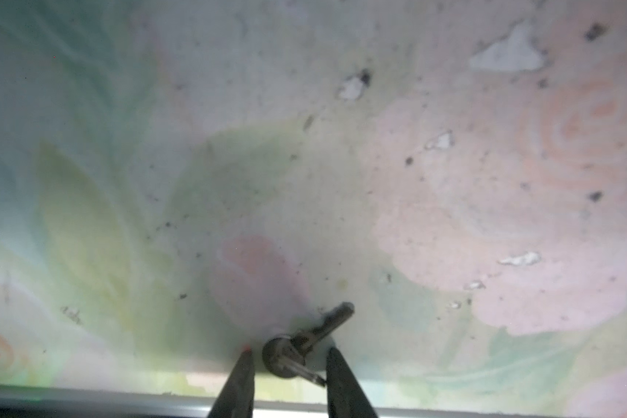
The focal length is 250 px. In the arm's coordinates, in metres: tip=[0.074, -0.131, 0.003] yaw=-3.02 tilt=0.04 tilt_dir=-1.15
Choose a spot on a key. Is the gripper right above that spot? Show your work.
Key: pixel (327, 324)
Where the gripper would land: (285, 361)
Gap right in the image ~ 0.015 m
Gap up in the image ~ 0.016 m
Image right, in the arm's axes = (cos(yaw), sin(yaw)) = (cos(-3.02), sin(-3.02)) = (-0.993, -0.121)
Image up, in the arm's axes = (-sin(yaw), cos(yaw)) = (0.121, -0.993)
Move = gap right * image right + gap up * image up = 0.015 * (-0.993, -0.121) + 0.016 * (0.121, -0.993) = (-0.013, -0.018) m
New position = tip + move = (0.074, -0.131) + (-0.013, -0.018) = (0.061, -0.149) m
Distance to move = sqrt((-0.013)**2 + (-0.018)**2) = 0.022 m
Lined up (within 0.02 m)? 0.022 >= 0.02, so no
